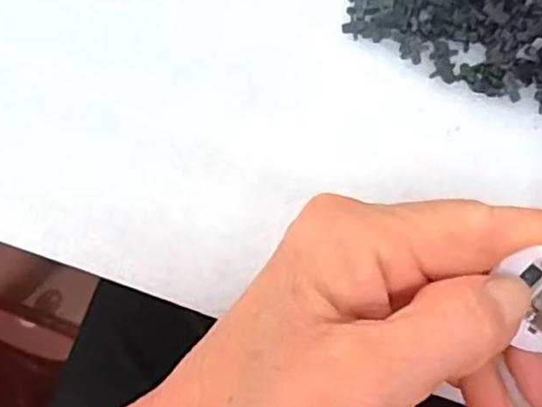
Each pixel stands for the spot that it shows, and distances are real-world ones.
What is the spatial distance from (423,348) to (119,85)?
15.9cm

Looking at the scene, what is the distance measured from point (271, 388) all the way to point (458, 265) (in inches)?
2.32

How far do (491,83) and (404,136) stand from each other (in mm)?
39

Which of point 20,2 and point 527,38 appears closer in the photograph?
point 527,38

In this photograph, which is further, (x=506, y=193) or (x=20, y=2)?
(x=20, y=2)

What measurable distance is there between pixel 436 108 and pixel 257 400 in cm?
13.5

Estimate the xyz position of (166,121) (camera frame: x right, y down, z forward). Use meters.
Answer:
(-0.038, -0.030, 0.252)

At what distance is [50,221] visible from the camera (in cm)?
24.5

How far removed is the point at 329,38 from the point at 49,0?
0.362 feet

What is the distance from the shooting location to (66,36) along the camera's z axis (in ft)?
0.871

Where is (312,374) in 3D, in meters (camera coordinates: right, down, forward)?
(0.010, 0.040, 0.156)

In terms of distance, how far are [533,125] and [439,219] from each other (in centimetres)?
9.1

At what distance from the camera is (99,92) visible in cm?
25.7

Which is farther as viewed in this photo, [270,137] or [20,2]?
[20,2]

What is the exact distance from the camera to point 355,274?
166 millimetres

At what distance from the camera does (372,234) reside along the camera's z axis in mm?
169

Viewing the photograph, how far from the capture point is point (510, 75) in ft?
0.793

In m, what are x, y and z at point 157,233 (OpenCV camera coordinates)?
(-0.039, 0.011, 0.241)

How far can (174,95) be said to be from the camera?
10.00 inches

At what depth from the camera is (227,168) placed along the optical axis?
244 millimetres

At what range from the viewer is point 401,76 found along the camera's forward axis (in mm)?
249
